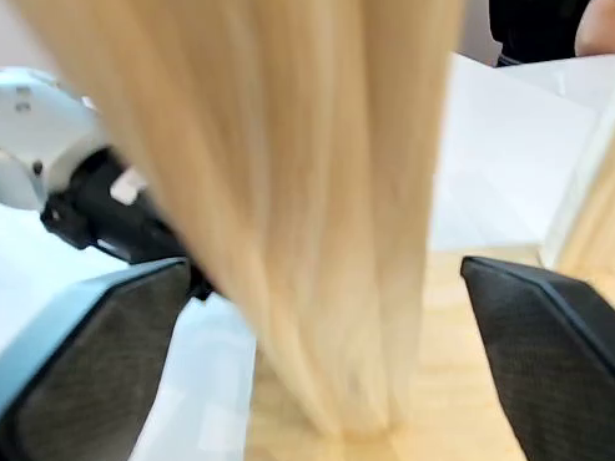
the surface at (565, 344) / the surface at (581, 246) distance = 218 mm
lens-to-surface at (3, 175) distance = 177 mm
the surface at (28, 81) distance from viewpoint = 186 mm
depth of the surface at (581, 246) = 235 mm
